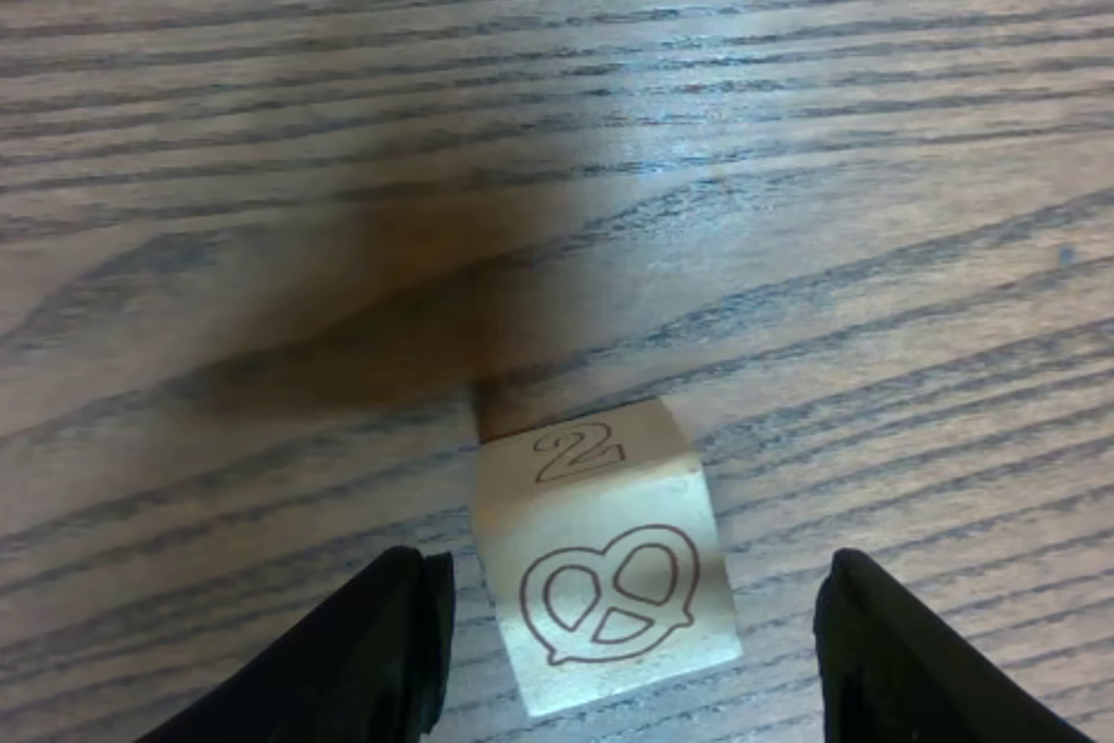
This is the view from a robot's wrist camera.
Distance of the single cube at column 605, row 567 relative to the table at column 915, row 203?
~7.7 centimetres
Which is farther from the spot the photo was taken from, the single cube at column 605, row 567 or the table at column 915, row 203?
the table
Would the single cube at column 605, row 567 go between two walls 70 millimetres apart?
yep
